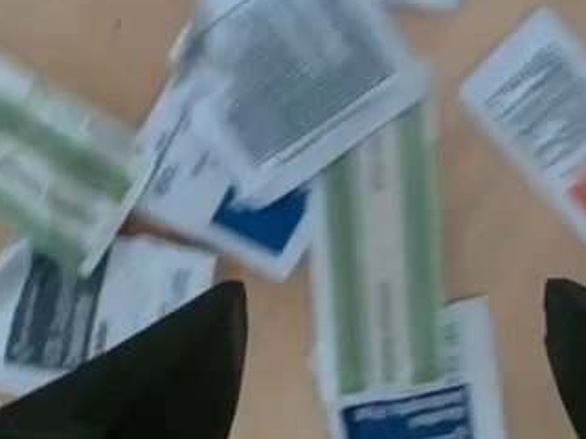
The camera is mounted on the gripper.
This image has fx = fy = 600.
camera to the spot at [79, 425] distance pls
0.060 m
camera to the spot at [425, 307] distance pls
0.156 m
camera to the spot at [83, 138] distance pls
0.147 m
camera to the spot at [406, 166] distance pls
0.149 m
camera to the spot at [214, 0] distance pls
0.141 m
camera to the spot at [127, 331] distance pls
0.156 m
